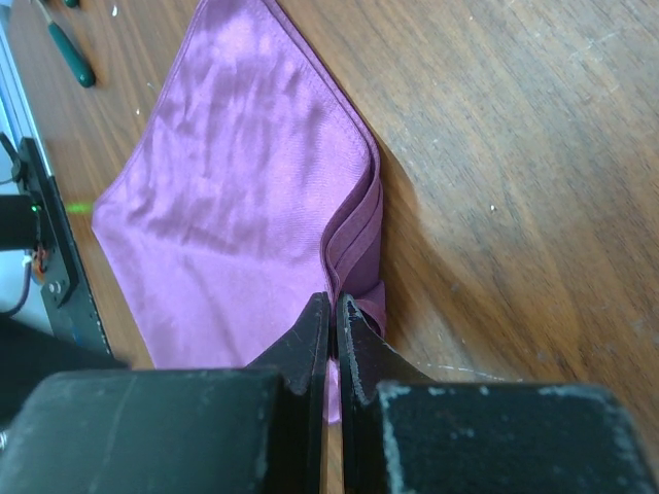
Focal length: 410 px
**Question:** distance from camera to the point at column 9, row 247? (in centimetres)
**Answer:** The depth of the point at column 9, row 247 is 42.9 centimetres.

